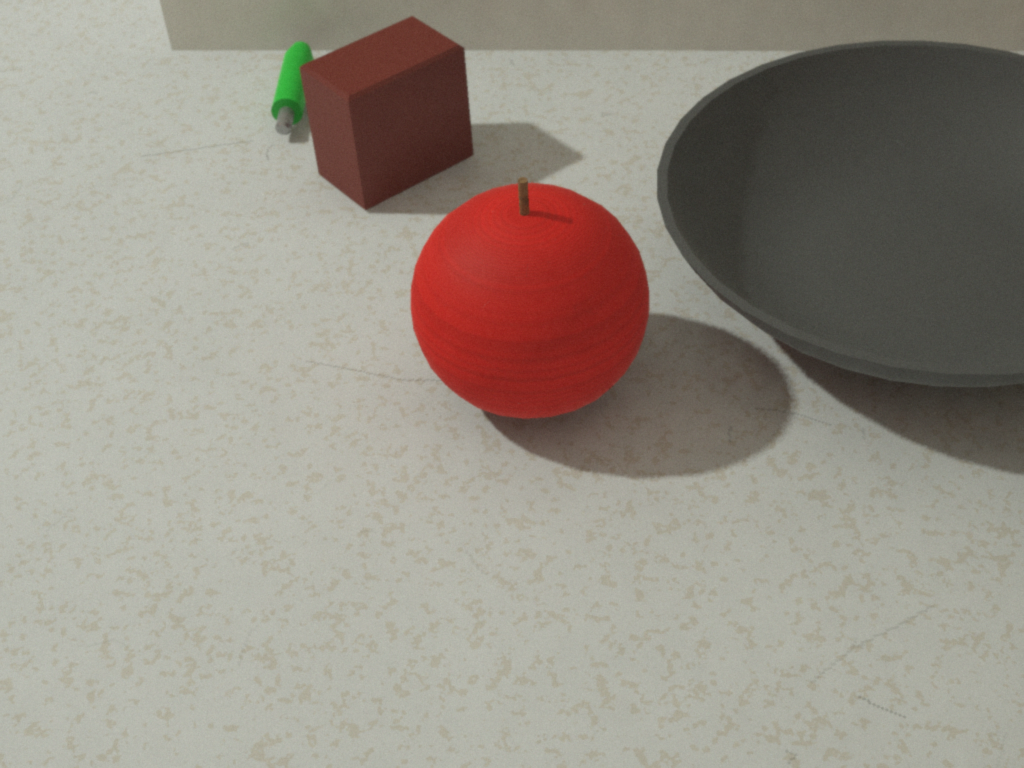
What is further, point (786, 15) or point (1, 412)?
point (786, 15)

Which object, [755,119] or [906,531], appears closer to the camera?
[906,531]

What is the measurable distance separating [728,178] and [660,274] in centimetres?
3.8

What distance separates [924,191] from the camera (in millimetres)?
443

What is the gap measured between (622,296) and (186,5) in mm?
254

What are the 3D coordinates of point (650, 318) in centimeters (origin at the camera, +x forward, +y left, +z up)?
(41.4, -4.1, 1.9)

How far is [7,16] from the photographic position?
1.850 ft

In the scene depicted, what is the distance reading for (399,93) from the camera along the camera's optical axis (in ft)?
1.443

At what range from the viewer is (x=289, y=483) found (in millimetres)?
374

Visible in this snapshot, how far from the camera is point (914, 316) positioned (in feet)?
1.319

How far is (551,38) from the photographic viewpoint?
52.0 cm

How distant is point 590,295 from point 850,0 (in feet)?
0.697

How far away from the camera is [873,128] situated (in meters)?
0.454

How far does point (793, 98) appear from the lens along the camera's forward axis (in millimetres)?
451

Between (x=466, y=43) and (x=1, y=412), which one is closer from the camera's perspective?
(x=1, y=412)

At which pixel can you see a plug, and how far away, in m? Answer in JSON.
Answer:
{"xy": [290, 88], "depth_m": 0.494}

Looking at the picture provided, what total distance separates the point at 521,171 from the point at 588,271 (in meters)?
0.128

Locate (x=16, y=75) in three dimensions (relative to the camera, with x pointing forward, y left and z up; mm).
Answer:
(531, 186, 116)
